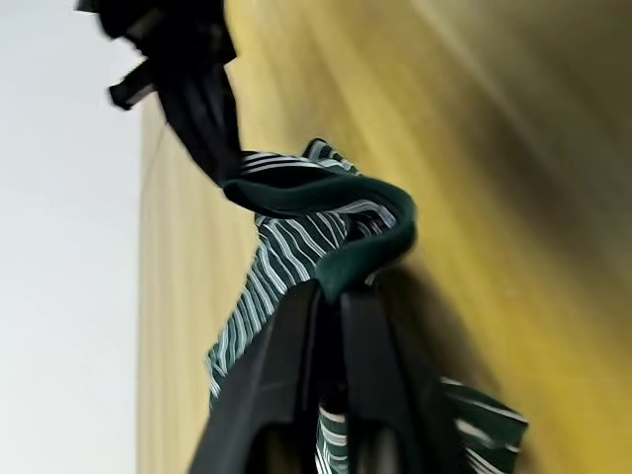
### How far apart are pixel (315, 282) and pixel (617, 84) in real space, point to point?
Measured point to point, pixel (315, 282) and pixel (617, 84) are 0.173 m apart.

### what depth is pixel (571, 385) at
Pixel (571, 385) has a depth from the camera of 0.135 m.

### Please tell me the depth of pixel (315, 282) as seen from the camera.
Pixel (315, 282) appears at a camera distance of 0.085 m.

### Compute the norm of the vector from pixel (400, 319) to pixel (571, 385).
The vector from pixel (400, 319) to pixel (571, 385) has a length of 0.091 m.

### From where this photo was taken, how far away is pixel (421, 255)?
The distance from the camera to pixel (421, 255) comes out to 0.199 m.

